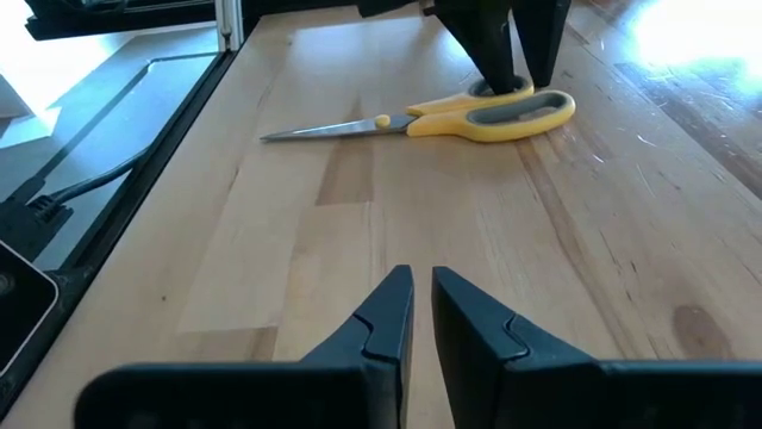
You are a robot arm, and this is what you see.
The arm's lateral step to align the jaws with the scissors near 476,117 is 4 centimeters to the right.
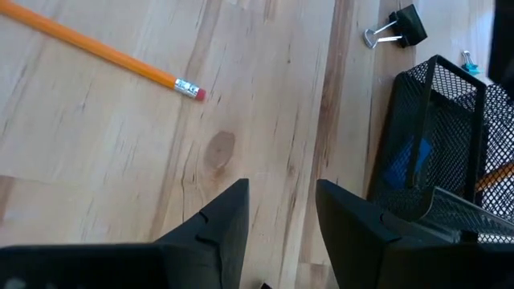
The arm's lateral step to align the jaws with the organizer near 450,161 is 15 centimeters to the right.
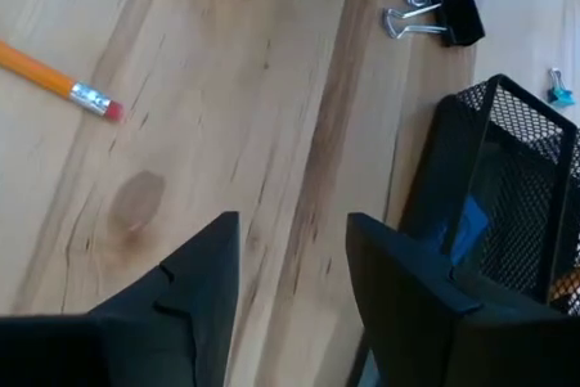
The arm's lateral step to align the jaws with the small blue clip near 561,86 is 18 centimeters to the right.
